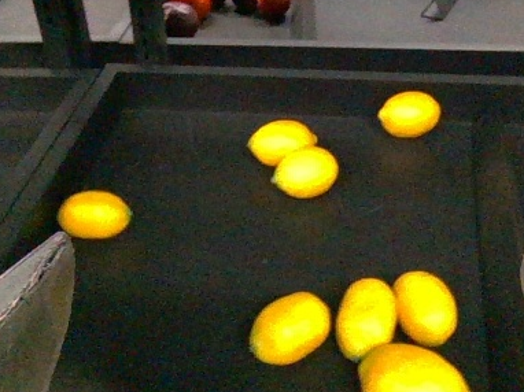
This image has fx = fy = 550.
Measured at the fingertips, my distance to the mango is 416 mm.
